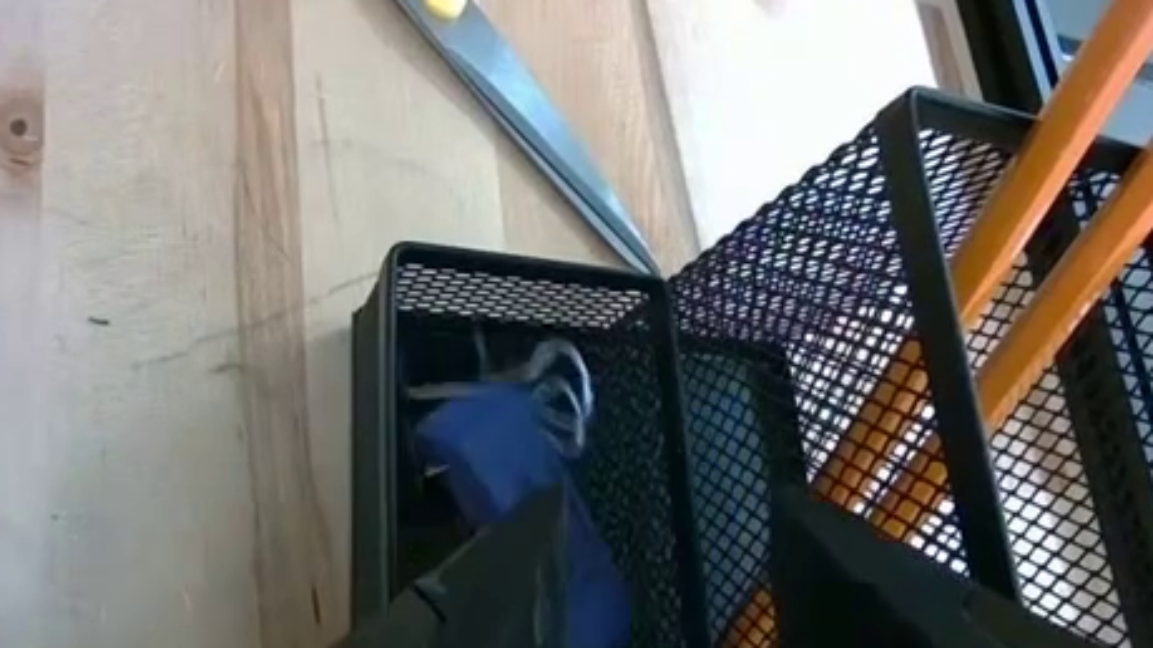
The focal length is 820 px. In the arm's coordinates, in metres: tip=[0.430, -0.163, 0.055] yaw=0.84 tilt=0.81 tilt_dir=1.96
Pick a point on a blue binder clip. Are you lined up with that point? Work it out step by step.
Blue binder clip: pixel (491, 453)
Spot straight below the gripper: (524, 577)
Gap right in the picture ≈ -0.018 m
Gap up in the picture ≈ 0.014 m
Picture right, in the arm's axes = (cos(yaw), sin(yaw)) = (cos(0.84), sin(0.84)) = (0.667, 0.745)
Picture up, in the arm's axes = (-sin(yaw), cos(yaw)) = (-0.745, 0.667)
Move = gap right · picture right + gap up · picture up = -0.018 · (0.667, 0.745) + 0.014 · (-0.745, 0.667) = (-0.022, -0.004) m
New position = tip + move = (0.430, -0.163) + (-0.022, -0.004) = (0.408, -0.167) m
Length of the move = √((-0.022)² + (-0.004)²) = 0.022 m
Lined up (within 0.02 m)? 0.022 ≥ 0.02, so no
